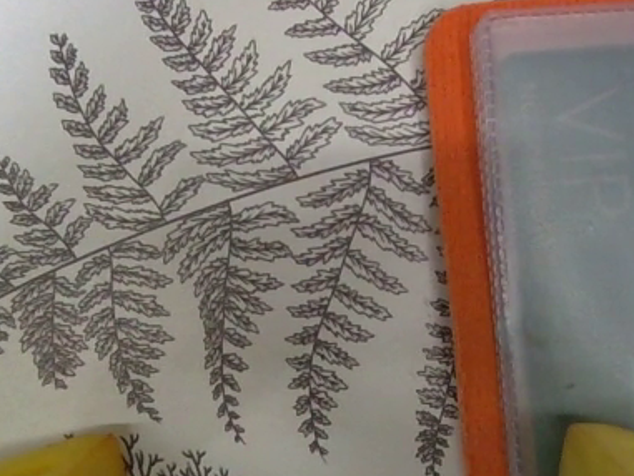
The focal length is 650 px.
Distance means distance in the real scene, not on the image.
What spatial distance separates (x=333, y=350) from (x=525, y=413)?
3.0cm

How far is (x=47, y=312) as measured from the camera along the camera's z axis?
0.325 feet

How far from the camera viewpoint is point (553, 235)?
0.098 metres

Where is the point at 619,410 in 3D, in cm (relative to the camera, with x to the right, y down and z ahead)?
(4.6, 2.6, 9.7)

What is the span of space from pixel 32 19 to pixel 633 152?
0.097 m

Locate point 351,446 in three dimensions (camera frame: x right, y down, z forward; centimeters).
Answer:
(0.5, 3.2, 9.9)

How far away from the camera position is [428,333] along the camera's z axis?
0.330 ft

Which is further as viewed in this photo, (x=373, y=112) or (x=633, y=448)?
(x=373, y=112)

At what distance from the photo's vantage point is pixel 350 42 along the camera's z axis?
0.104 m

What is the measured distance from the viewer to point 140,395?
9.8 centimetres

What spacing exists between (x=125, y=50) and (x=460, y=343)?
0.070 m

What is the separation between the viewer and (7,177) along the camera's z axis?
0.331 feet

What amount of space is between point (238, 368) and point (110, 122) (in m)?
0.043

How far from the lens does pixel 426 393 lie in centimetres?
10.0

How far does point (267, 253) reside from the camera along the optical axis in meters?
0.101

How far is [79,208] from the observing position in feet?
0.330

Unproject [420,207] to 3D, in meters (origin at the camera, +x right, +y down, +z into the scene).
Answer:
(0.016, -0.005, 0.102)

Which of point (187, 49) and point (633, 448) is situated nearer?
point (633, 448)

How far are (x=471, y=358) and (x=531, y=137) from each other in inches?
1.39

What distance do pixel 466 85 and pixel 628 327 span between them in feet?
0.146
